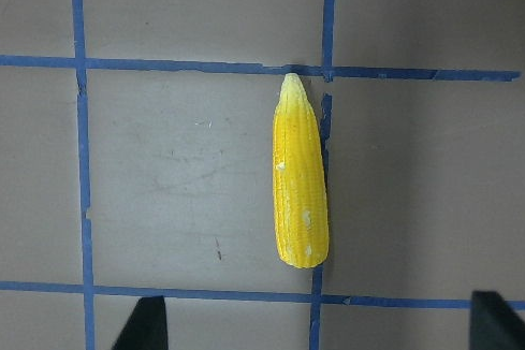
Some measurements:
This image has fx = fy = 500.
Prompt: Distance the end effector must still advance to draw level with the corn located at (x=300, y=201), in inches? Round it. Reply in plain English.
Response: The corn located at (x=300, y=201) lies ahead of the gripper tips, along the gripper axis, by 11 inches.

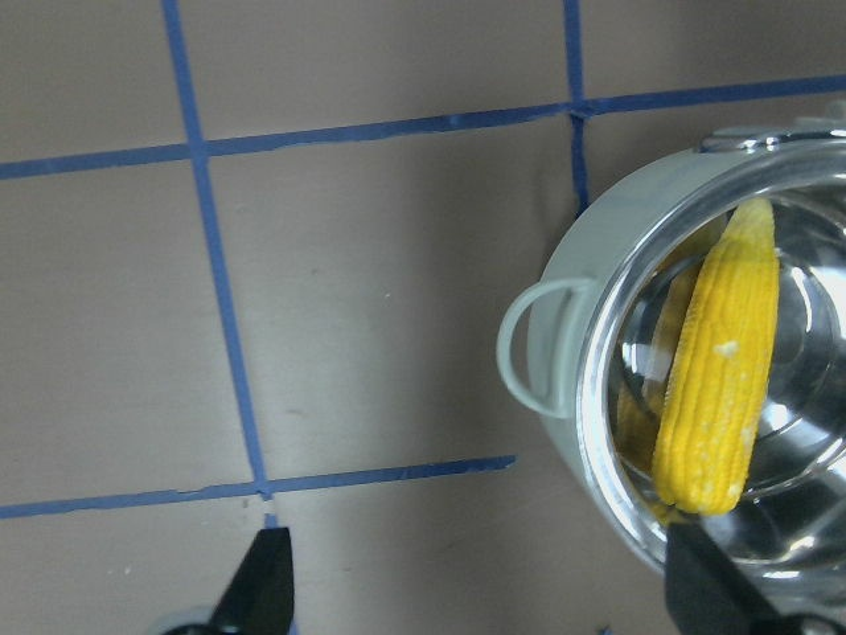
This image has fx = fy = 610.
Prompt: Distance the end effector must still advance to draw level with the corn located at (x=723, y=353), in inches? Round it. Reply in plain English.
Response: The corn located at (x=723, y=353) lies ahead of the gripper tips, along the gripper axis, by 6 inches.

